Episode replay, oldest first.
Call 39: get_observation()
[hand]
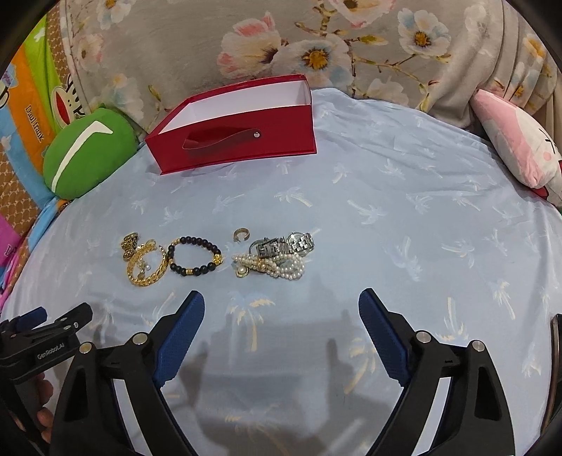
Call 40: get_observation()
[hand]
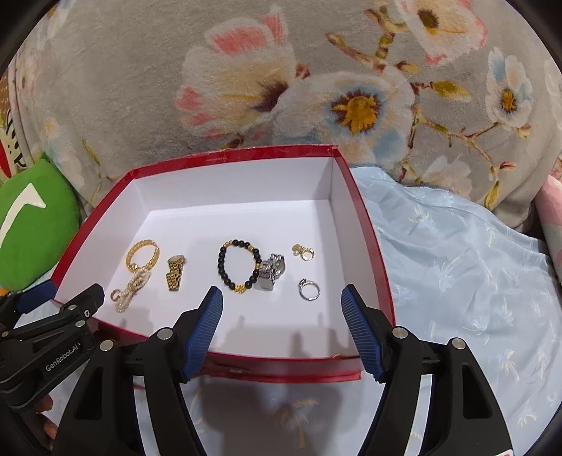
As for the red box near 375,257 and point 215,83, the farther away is point 215,83.
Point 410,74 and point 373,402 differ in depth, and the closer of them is point 373,402.
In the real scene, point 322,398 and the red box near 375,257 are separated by 13 cm, point to point.
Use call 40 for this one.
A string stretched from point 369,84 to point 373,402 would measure 35 cm.
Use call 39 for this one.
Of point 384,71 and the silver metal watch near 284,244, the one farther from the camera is point 384,71.
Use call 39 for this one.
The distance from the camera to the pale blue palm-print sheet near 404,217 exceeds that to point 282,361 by 9 cm.
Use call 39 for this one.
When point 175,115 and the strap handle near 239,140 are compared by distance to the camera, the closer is the strap handle near 239,140.
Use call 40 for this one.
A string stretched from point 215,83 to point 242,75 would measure 4 cm.
